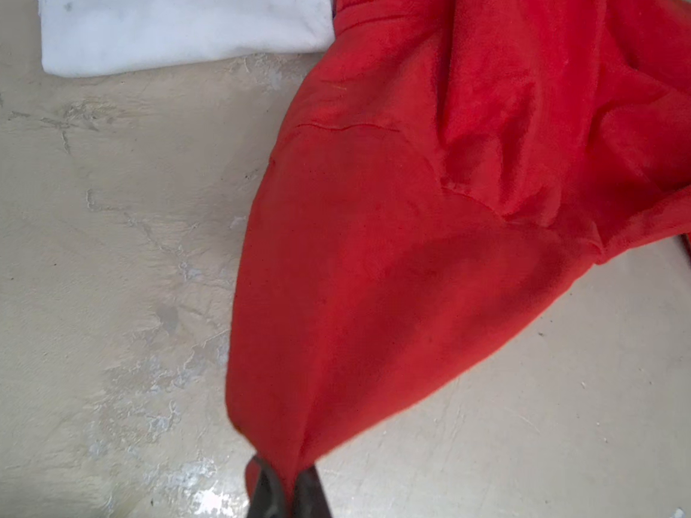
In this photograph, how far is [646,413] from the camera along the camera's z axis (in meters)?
0.33

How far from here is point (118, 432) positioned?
254mm

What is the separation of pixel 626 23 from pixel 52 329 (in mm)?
457

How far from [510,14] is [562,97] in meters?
0.07

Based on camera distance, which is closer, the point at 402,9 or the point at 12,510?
the point at 12,510

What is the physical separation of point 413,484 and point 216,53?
0.32 metres

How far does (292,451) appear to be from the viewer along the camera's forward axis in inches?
3.63

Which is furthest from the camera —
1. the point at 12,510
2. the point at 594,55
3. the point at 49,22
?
the point at 594,55

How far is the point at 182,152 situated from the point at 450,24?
8.70 inches

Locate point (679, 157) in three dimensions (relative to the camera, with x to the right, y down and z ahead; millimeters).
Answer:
(227, -67, 314)

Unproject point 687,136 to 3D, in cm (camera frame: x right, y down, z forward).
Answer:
(22.9, -7.9, 30.9)

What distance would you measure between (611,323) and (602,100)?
154 mm

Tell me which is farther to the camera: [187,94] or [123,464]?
[187,94]

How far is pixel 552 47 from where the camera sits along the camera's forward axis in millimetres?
311

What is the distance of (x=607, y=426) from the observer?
1.045ft

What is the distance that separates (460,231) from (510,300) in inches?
2.01

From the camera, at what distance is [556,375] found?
12.49 inches

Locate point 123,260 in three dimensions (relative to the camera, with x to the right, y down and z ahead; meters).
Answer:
(-0.161, 0.001, 0.270)

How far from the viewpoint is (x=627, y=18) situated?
0.32m

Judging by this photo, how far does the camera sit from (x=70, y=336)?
25.6 centimetres

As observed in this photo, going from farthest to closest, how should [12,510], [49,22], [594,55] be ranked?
[594,55], [49,22], [12,510]

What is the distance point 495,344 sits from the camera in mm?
264

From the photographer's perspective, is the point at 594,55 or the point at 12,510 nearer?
the point at 12,510
